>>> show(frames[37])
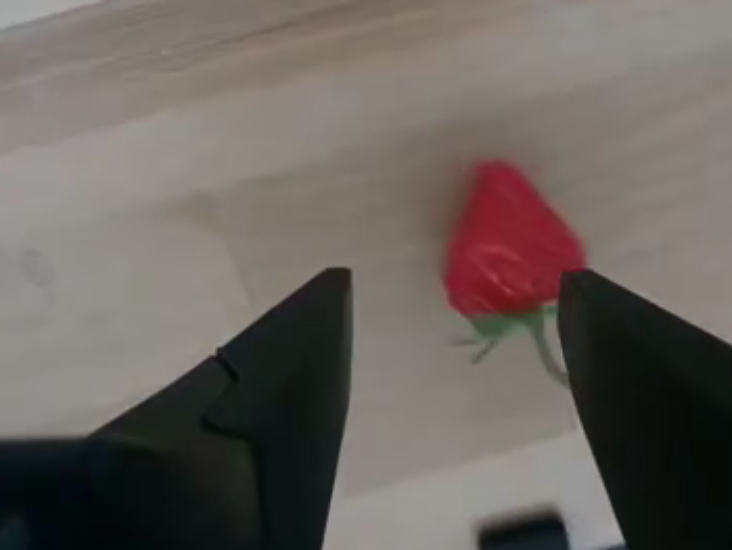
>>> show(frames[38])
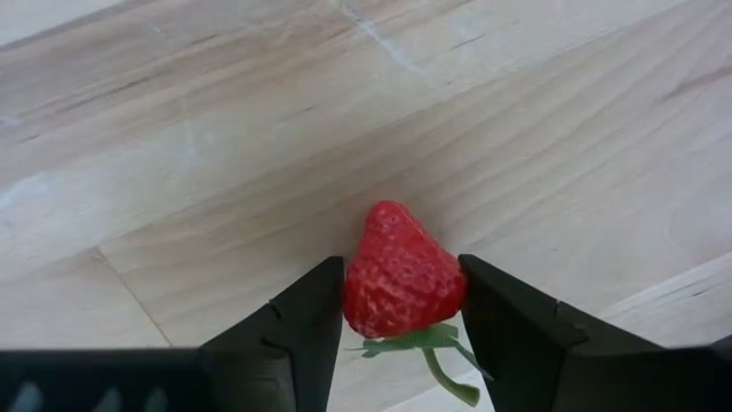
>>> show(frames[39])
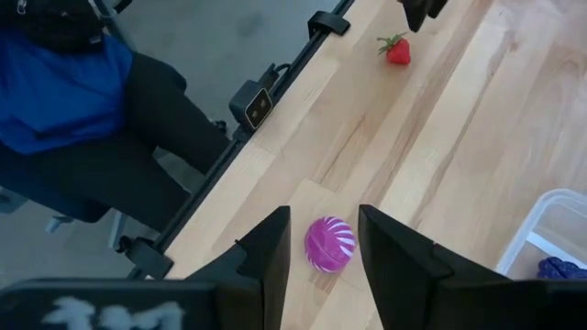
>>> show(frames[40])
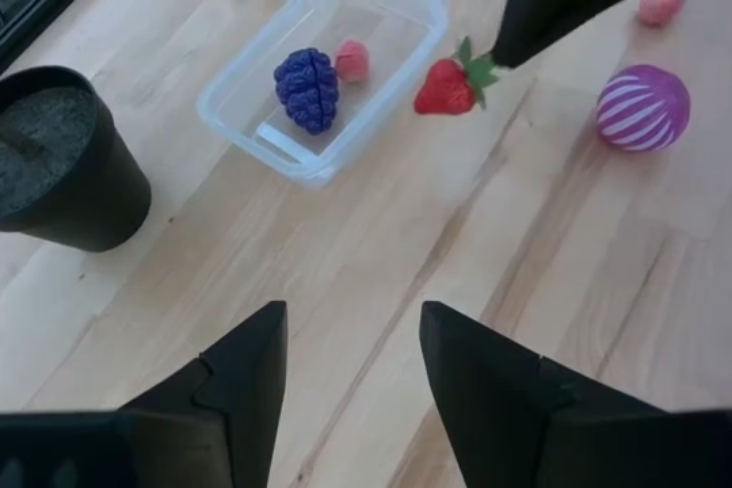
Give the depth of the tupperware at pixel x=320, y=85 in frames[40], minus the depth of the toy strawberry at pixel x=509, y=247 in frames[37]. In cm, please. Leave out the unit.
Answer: 16.8
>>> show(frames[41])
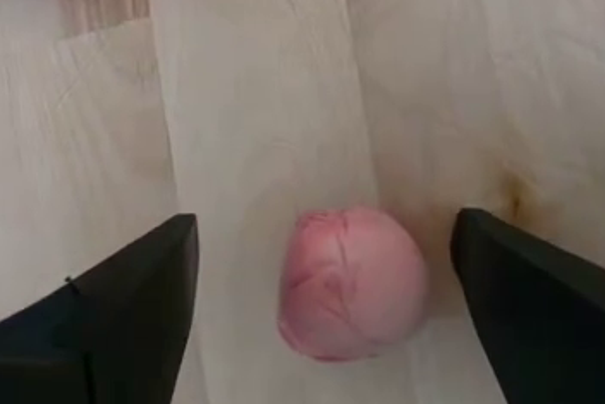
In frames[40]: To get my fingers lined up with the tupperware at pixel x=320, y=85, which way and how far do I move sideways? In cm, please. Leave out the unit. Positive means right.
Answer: -0.8
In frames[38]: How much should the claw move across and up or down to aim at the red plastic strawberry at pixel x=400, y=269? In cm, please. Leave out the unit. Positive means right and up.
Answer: (-0.3, +1.3)
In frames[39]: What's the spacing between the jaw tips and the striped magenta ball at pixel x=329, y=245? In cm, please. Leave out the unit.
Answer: 18.9
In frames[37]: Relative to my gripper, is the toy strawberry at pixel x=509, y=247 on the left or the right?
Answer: right
